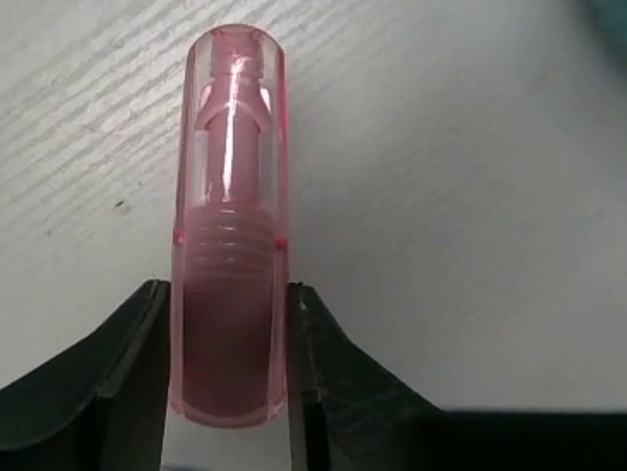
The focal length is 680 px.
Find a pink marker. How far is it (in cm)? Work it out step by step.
Position in the image: (230, 274)
Endpoints: (227, 427), (233, 26)
Size in the image = √((233 − 227)² + (427 − 26)²) = 401 px
True size ≈ 8.6 cm
Distance from the camera = focal length × true size / size in the image = 680 × 8.6 / 401 = 14.6 cm
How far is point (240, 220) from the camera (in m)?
0.14
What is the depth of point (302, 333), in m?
0.11
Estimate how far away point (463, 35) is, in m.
0.20
